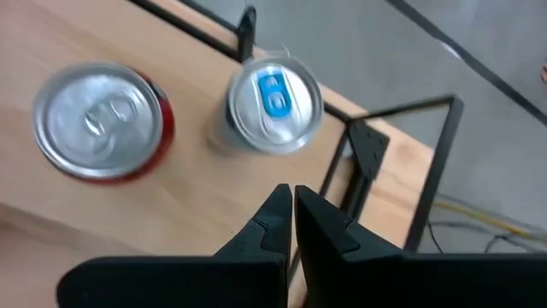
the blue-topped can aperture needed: 52 millimeters
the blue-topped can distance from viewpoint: 144 millimeters
